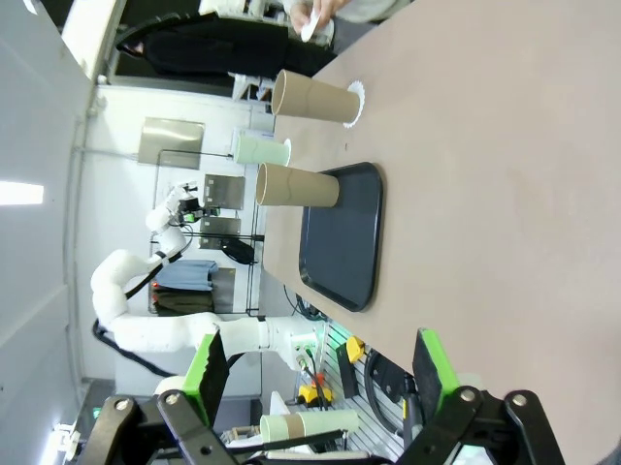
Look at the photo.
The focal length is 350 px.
(1) Which one is deeper in the image, the black rounded tray located at 344,253 or the point at 74,235? Use a full sentence.
Solution: Ranking the point at 74,235 and the black rounded tray located at 344,253 by depth, the farther comes out as the point at 74,235.
(2) Which one is deeper in the image, the point at 106,38 or the point at 360,123? Use a full sentence.
Solution: Ranking the point at 360,123 and the point at 106,38 by depth, the farther comes out as the point at 106,38.
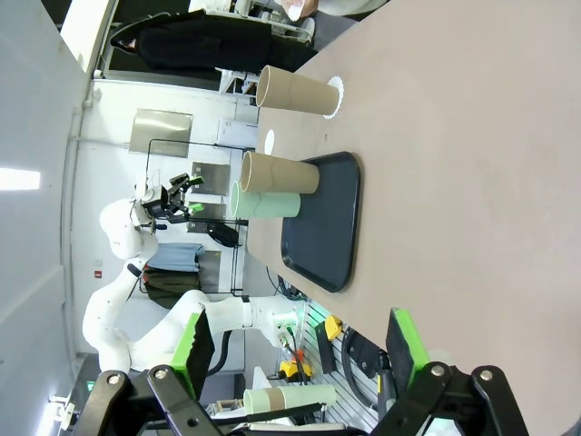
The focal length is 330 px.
(3) Which one is deeper in the image, the point at 56,50 or the cups located at 277,173? Use a full sentence.
Solution: Ranking the cups located at 277,173 and the point at 56,50 by depth, the farther comes out as the point at 56,50.
(4) Which one is deeper in the image, the point at 505,70 or the point at 164,121? Use a full sentence.
Solution: Ranking the point at 164,121 and the point at 505,70 by depth, the farther comes out as the point at 164,121.
